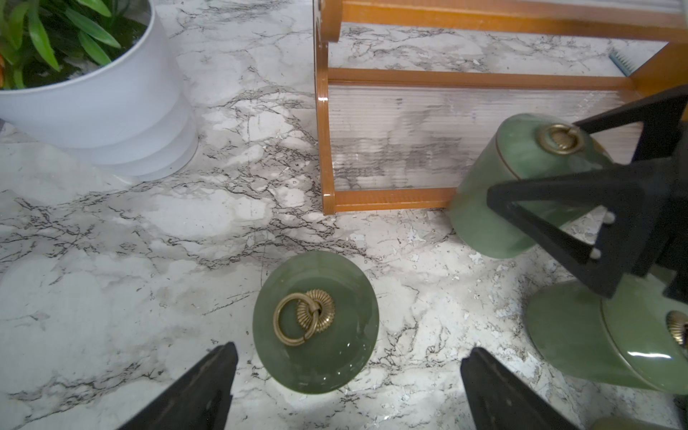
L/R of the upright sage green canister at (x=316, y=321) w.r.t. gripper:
left
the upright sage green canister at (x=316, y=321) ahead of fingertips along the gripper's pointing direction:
1.2 inches
